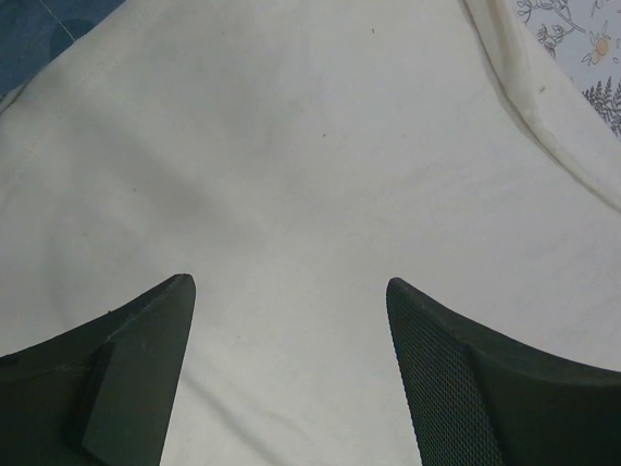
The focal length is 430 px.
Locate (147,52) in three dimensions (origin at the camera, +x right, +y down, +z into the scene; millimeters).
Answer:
(-77, -85, 198)

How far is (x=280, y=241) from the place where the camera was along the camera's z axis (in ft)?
0.80

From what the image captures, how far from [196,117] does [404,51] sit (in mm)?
131

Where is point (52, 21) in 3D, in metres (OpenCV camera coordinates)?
(-0.104, -0.086, 0.166)

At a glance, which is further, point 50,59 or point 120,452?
point 50,59

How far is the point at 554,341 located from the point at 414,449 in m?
0.15

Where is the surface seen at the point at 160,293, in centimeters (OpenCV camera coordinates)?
(-4.3, 1.7, 12.1)

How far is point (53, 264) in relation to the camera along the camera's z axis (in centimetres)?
19.6

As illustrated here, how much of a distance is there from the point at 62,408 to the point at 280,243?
18.0 cm

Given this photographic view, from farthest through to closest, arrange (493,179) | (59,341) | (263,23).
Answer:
1. (493,179)
2. (263,23)
3. (59,341)

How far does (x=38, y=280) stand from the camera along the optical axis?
0.20 m

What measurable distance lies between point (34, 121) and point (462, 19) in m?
0.25

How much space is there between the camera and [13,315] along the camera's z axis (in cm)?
19.3

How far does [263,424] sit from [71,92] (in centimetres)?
21.1

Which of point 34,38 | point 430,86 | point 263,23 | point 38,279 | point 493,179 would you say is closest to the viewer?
point 34,38

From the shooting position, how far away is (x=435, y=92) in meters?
0.27

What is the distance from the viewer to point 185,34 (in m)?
0.20

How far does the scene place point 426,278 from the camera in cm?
29.3

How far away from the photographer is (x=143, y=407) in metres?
0.10

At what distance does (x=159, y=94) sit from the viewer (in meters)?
0.20

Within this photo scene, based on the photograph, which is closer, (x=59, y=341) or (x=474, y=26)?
(x=59, y=341)

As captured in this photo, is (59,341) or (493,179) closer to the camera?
(59,341)

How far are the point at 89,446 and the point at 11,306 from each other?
15.5cm
